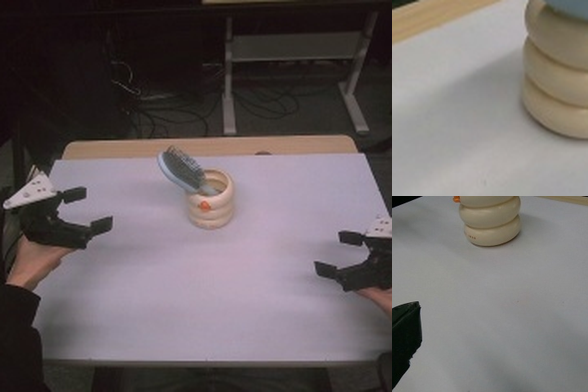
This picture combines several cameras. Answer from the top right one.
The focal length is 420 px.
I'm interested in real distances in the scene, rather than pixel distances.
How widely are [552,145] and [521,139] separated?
0.080ft

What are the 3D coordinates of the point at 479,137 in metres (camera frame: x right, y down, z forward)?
(-0.007, 0.030, 0.325)

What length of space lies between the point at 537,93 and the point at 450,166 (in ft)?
0.275

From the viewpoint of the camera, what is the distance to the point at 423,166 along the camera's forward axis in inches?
11.92

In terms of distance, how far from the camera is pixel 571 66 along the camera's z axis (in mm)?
281

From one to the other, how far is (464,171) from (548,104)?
0.079m

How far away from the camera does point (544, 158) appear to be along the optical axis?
0.308m

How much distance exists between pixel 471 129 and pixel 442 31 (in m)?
0.154

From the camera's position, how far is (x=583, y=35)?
0.265 m

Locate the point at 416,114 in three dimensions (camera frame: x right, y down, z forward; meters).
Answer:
(-0.059, 0.013, 0.346)

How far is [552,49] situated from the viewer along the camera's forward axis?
0.280 meters

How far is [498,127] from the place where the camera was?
334mm

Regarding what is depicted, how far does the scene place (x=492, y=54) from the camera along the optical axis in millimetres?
417

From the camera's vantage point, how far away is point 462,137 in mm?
325

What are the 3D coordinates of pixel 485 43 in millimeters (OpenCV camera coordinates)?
(-4, -57, 432)

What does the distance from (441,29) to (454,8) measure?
8.7 centimetres

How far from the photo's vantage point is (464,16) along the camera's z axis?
477 millimetres
